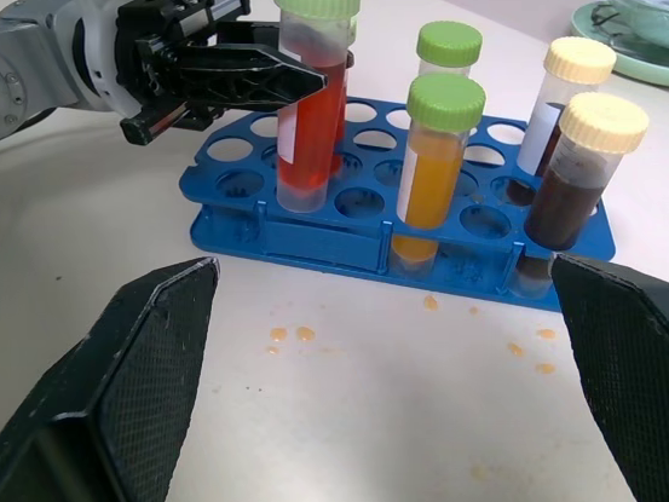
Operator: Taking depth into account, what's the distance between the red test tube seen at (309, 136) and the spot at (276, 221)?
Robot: 5.7 centimetres
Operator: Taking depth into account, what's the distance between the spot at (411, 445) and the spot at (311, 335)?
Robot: 7.6 centimetres
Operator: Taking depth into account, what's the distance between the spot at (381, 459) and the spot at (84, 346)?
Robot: 17.8 centimetres
